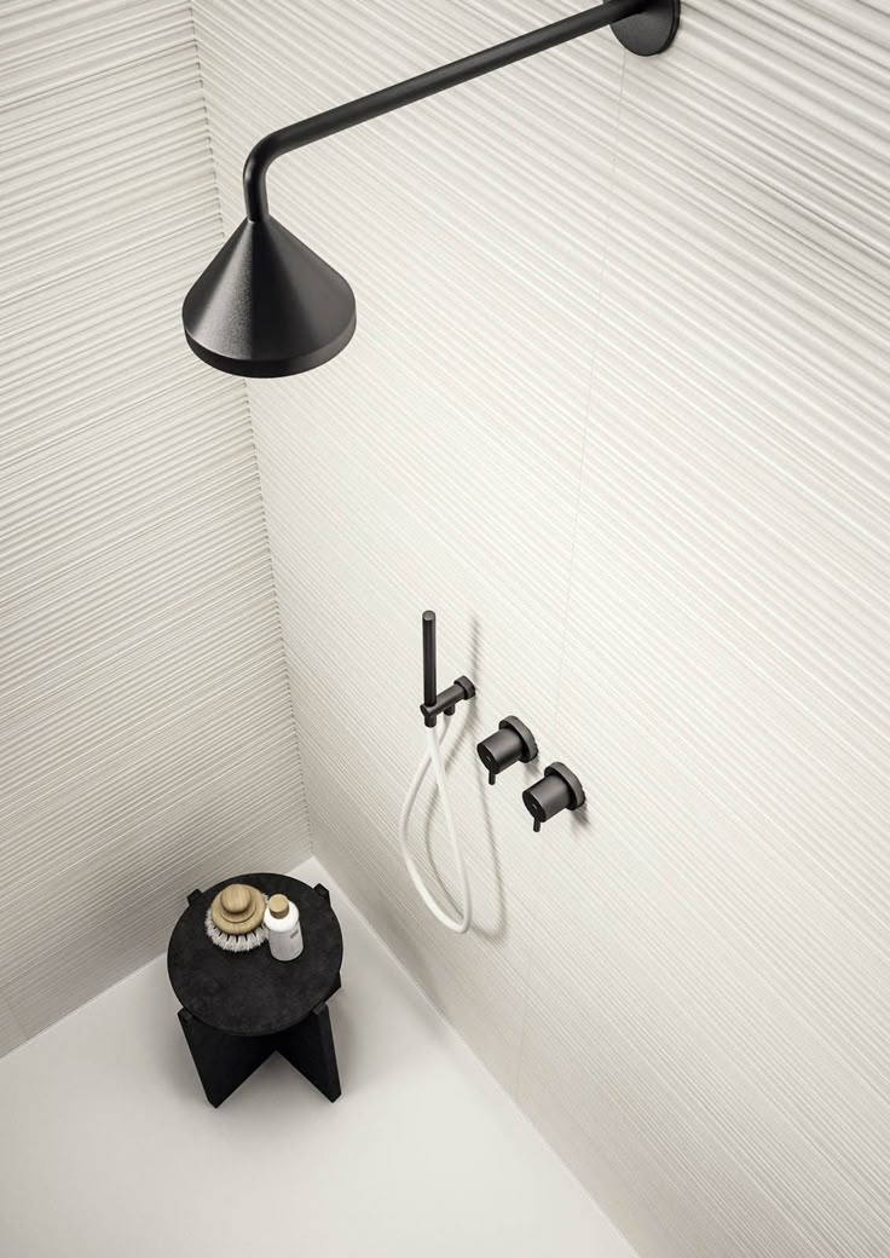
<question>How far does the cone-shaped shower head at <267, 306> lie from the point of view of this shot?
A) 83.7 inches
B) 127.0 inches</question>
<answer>A)</answer>
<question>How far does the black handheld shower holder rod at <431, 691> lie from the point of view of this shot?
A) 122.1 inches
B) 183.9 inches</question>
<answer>A)</answer>
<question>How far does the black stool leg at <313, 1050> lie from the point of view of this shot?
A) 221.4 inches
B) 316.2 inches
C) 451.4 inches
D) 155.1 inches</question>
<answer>D)</answer>
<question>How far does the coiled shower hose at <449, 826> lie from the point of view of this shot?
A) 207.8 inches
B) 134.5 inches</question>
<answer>B)</answer>
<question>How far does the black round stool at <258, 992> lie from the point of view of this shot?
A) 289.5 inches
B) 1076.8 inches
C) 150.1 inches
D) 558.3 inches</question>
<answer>C)</answer>
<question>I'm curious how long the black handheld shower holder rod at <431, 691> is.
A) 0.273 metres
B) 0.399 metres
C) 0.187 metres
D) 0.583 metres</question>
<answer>C)</answer>
